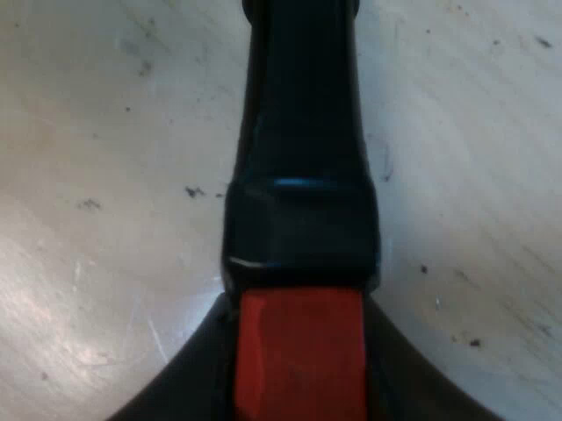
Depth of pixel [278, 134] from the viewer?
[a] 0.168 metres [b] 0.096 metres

b

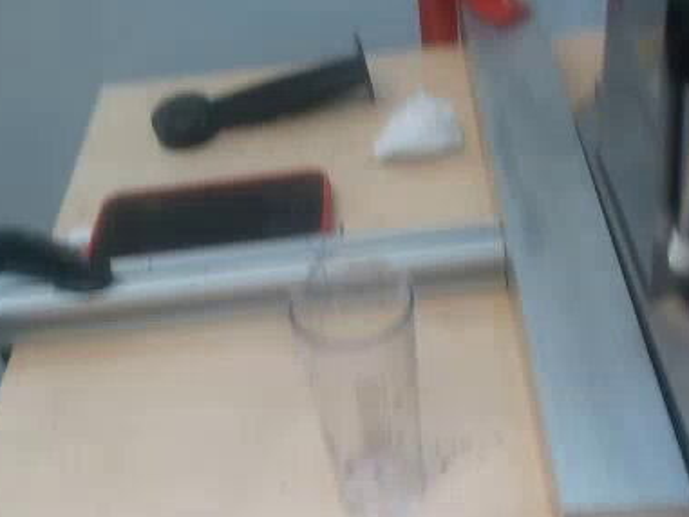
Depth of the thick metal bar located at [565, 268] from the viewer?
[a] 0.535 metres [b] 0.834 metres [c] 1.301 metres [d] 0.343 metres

a

